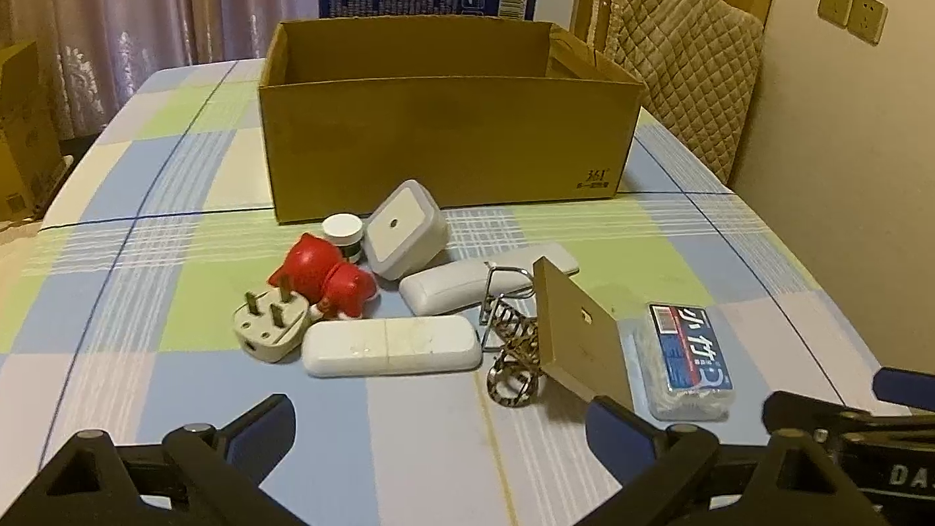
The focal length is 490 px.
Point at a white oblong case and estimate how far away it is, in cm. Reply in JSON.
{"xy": [390, 347], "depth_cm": 30.6}
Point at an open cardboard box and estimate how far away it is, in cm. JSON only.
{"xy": [447, 139], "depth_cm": 39.4}
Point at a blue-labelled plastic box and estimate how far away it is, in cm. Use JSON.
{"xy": [687, 360], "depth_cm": 28.9}
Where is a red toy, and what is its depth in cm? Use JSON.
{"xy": [321, 278], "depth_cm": 32.8}
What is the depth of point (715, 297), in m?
0.384
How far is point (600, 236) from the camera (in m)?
0.437
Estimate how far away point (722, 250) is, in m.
0.436
